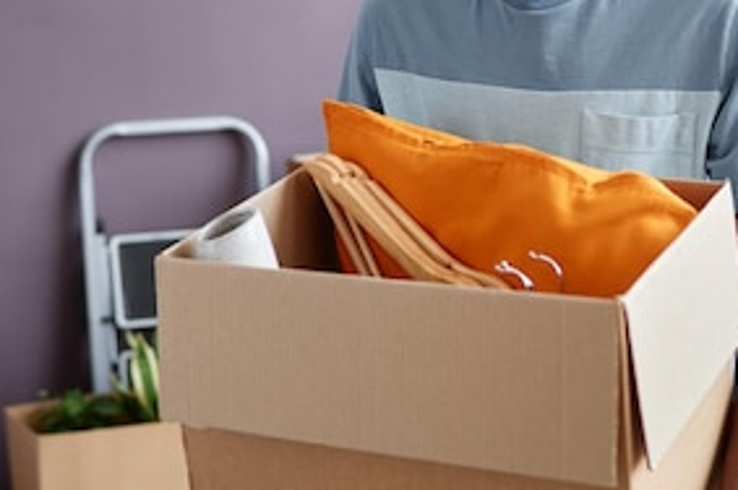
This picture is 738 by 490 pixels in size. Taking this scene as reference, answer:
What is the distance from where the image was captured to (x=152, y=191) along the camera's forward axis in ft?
9.32

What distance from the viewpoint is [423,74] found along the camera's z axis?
4.91 ft

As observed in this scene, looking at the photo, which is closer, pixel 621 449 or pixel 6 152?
pixel 621 449

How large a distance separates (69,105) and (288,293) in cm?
183

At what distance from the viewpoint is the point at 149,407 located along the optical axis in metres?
2.60

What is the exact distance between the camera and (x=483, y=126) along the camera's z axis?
56.5 inches

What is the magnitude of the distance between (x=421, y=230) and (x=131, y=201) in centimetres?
172

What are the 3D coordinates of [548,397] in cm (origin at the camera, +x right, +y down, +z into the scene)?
(12, 10, 96)

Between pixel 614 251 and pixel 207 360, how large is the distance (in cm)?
31

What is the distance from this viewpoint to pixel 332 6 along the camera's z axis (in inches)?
113

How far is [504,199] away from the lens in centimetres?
115

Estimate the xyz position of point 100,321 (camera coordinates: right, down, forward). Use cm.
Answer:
(-50, 14, 279)

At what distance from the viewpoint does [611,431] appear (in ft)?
3.11

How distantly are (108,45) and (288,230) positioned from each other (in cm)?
159

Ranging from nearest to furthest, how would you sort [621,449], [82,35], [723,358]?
1. [621,449]
2. [723,358]
3. [82,35]

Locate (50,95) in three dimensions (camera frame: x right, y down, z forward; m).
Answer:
(-0.59, -0.28, 2.75)

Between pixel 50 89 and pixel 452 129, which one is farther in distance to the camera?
pixel 50 89

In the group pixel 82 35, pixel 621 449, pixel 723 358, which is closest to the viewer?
pixel 621 449

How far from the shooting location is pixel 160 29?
9.15ft

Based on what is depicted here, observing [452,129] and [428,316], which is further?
[452,129]

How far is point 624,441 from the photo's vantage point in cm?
97

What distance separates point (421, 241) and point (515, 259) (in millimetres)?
80

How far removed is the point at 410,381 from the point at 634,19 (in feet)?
1.79
